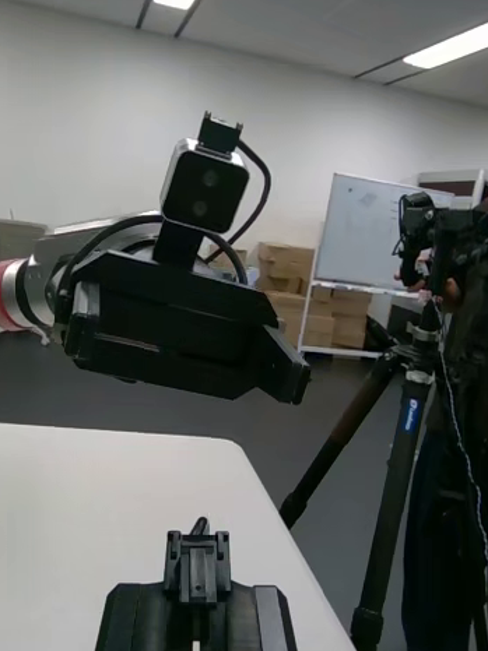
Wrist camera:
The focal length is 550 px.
depth gap pixel [273, 116] vs pixel [273, 541] (centimeters): 444
Euclidean distance pixel [273, 541] to pixel [367, 34] (centimeters): 455
pixel [443, 39] distance to camera (centimeters): 436
farther from viewpoint pixel [367, 34] vs pixel [200, 415]: pixel [367, 34]
direct distance pixel [273, 116]–pixel [333, 579] (centimeters): 439
pixel [350, 88] vs pixel [333, 579] closest: pixel [333, 579]
